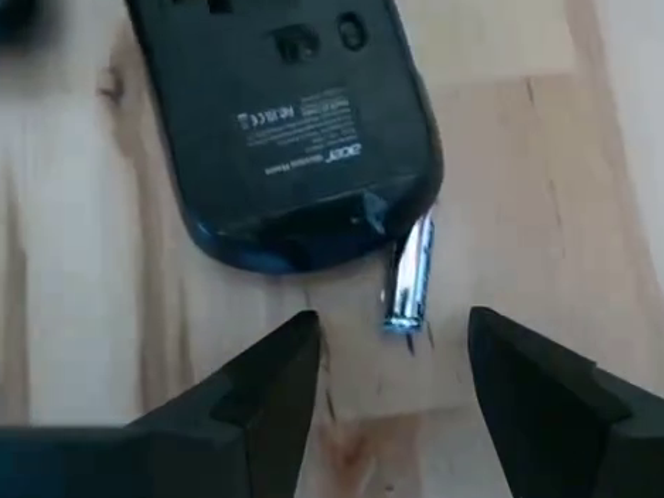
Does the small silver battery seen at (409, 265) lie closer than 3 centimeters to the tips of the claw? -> Yep
